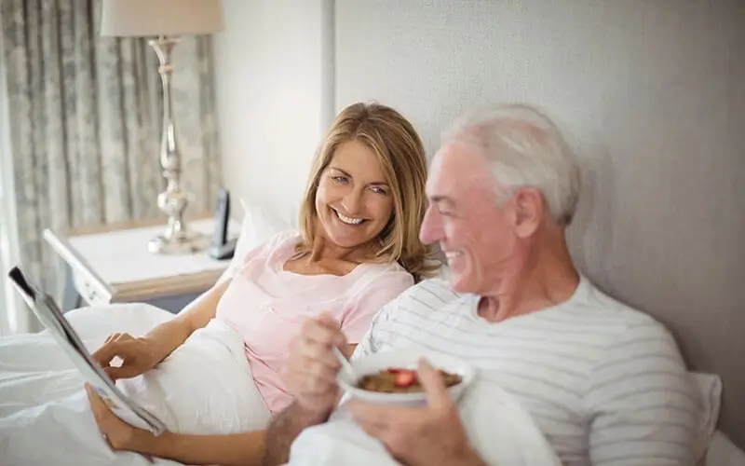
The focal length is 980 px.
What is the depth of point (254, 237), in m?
1.960
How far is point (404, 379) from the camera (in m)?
1.061
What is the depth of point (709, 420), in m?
1.037
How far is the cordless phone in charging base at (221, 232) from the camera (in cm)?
228.3
